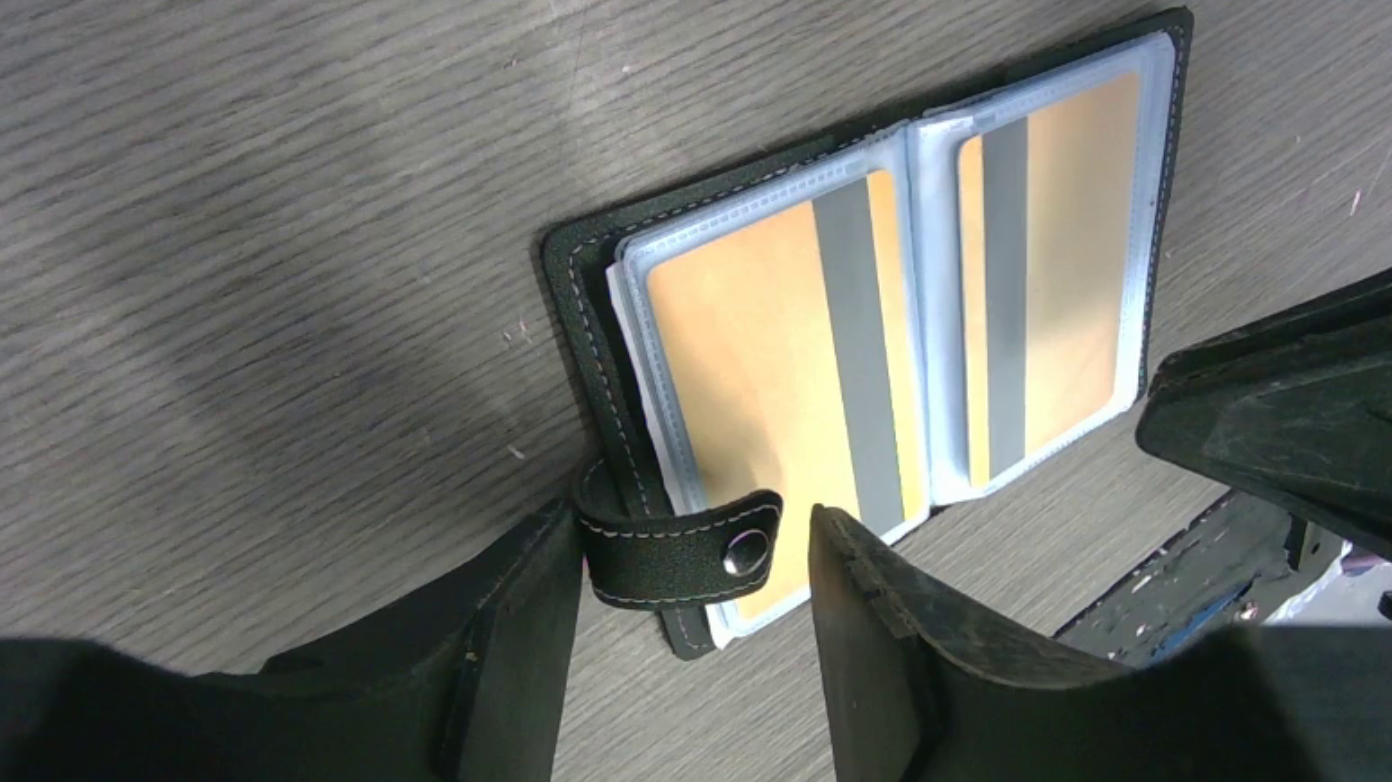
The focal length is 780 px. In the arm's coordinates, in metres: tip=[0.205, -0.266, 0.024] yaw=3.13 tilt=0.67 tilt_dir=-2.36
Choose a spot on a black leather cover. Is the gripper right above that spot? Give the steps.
Black leather cover: at (623, 495)
Going straight down, the gripper lands at: (688, 516)
Offset right in the picture ≈ -0.010 m
Offset up in the picture ≈ 0.004 m
Picture right, in the arm's axes = (cos(yaw), sin(yaw)) = (cos(3.13), sin(3.13)) = (-1.000, 0.012)
Picture up, in the arm's axes = (-sin(yaw), cos(yaw)) = (-0.012, -1.000)
Move = offset right * picture right + offset up * picture up = -0.010 * (-1.000, 0.012) + 0.004 * (-0.012, -1.000) = (0.010, -0.004) m
New position = tip + move = (0.205, -0.266) + (0.010, -0.004) = (0.215, -0.270) m
Distance to move = sqrt(0.010^2 + (-0.004)^2) = 0.011 m
Lined up (within 0.02 m)? 0.011 < 0.02, so yes
